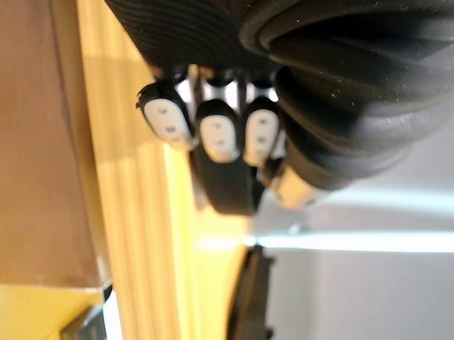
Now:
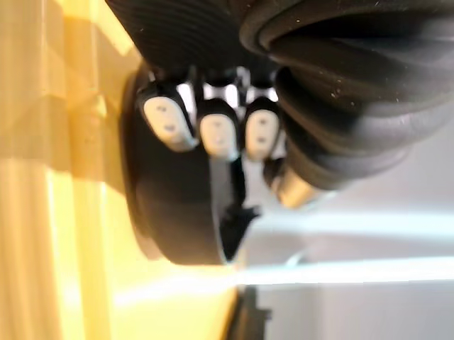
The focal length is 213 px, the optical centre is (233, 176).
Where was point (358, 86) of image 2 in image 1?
on the gripper
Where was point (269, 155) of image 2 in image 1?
on the gripper
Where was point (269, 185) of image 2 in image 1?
on the gripper
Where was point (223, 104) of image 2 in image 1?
on the gripper
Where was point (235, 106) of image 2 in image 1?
moved
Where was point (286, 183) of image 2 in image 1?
on the gripper
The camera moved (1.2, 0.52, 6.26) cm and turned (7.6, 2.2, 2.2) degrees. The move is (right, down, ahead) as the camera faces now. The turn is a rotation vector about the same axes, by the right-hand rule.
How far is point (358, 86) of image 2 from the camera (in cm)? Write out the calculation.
In image 1: it moves with the camera, so can't triangulate
Estimated depth ~ 4.2 cm
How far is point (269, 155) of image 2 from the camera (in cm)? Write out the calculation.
In image 1: it moves with the camera, so can't triangulate
Estimated depth ~ 10.0 cm
